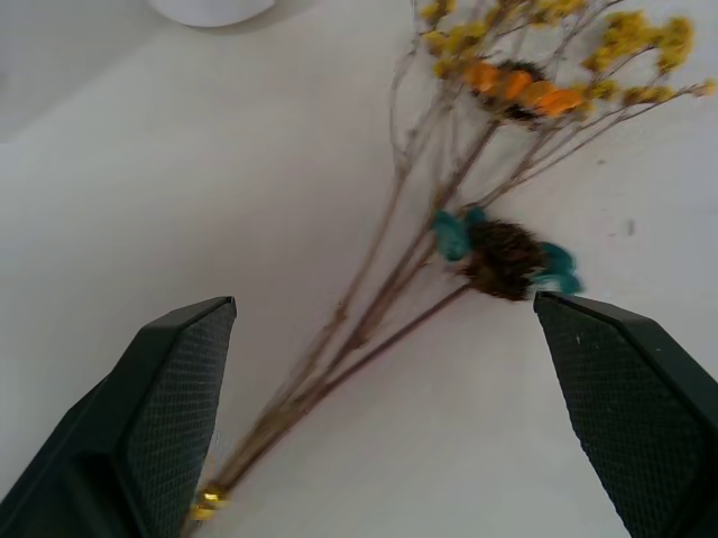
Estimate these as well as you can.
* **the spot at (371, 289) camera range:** 146mm
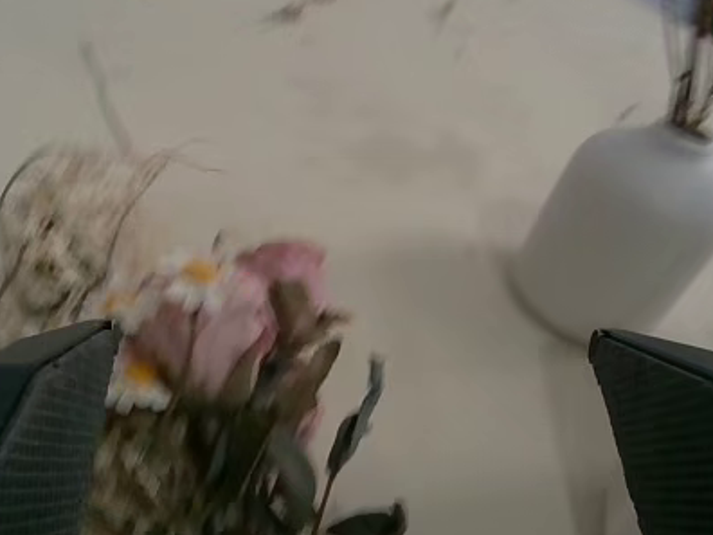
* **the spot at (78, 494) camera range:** 84mm
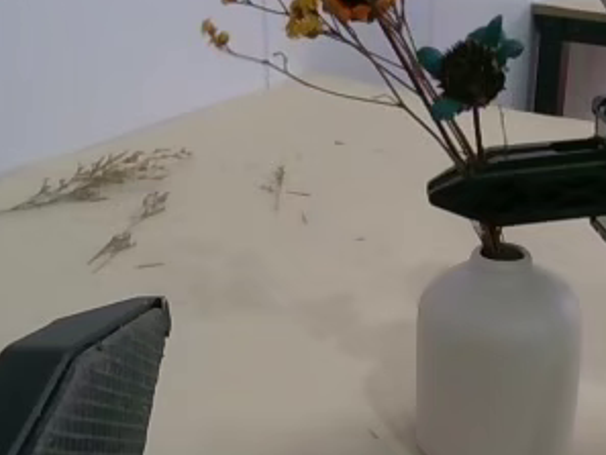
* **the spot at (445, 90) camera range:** 309mm
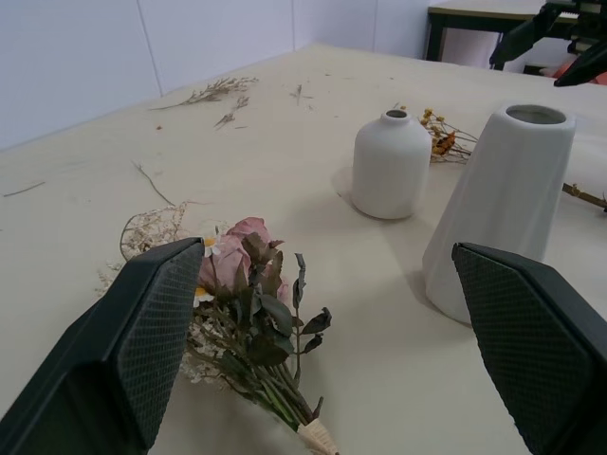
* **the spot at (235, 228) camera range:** 248mm
